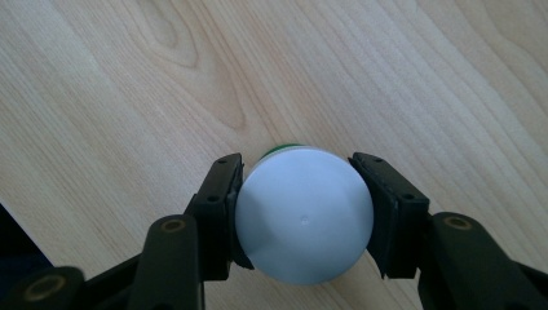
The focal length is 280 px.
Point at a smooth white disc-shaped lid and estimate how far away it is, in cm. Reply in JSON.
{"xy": [305, 206], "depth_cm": 7.3}
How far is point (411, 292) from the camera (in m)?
0.139
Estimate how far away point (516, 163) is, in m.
0.134
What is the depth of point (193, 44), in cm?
13.1
